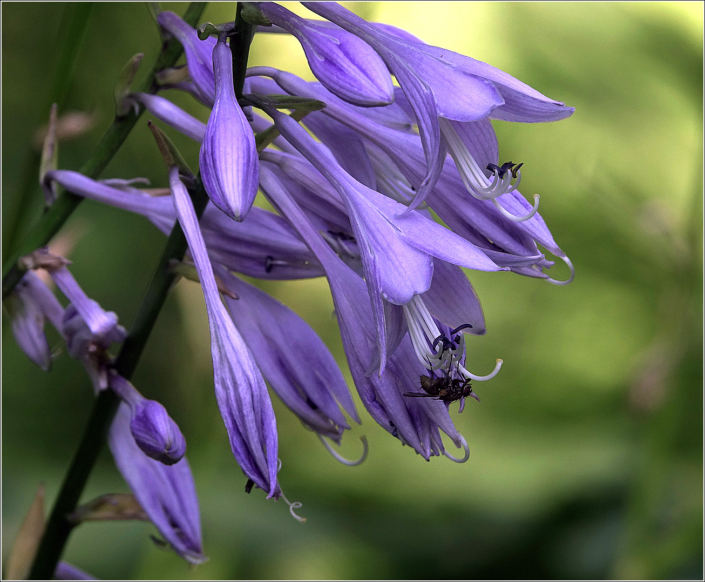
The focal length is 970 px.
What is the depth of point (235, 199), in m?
0.128
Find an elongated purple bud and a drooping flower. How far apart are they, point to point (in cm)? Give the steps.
Elongated purple bud: at (229, 145), depth ≈ 13.0 cm
Drooping flower: at (231, 365), depth ≈ 13.5 cm
Gap across the image ≈ 3.0 cm
Depth gap = 13.5 − 13.0 = 0.5 cm
Straight-line distance = √(gap across the image² + depth gap²) = √(3.0² + 0.5²) = 3.0 cm
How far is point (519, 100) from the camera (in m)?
0.133
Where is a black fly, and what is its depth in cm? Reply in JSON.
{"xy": [444, 389], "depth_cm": 13.5}
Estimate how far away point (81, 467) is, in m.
0.166
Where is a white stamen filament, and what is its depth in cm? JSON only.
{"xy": [479, 175], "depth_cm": 13.7}
